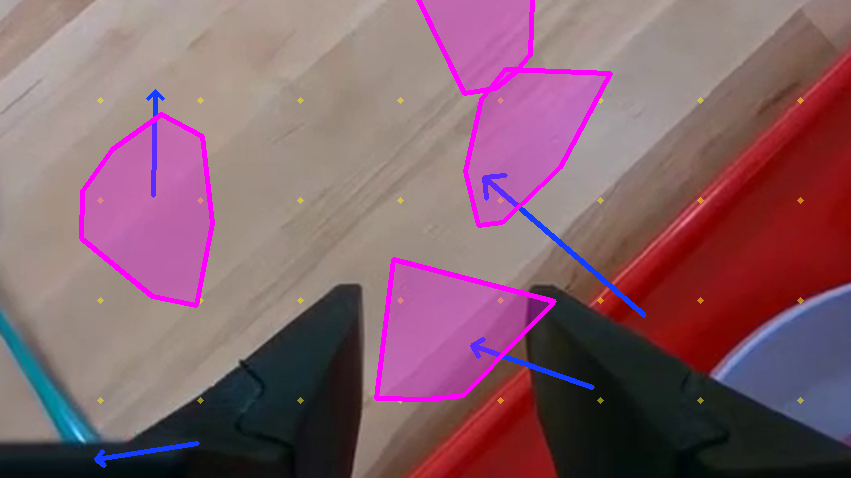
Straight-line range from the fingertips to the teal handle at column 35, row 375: 0.248 m.
